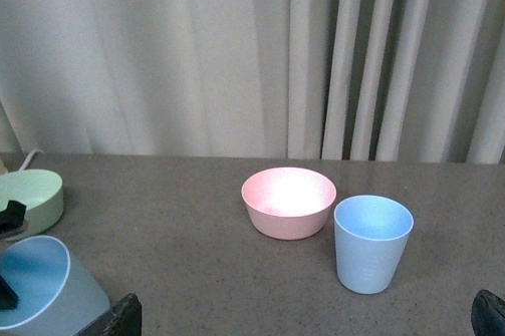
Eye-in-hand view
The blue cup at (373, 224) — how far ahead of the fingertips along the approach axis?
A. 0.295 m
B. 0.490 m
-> A. 0.295 m
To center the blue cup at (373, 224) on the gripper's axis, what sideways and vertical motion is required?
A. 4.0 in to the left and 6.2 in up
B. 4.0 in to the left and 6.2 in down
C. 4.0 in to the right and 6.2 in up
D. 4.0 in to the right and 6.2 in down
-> D. 4.0 in to the right and 6.2 in down
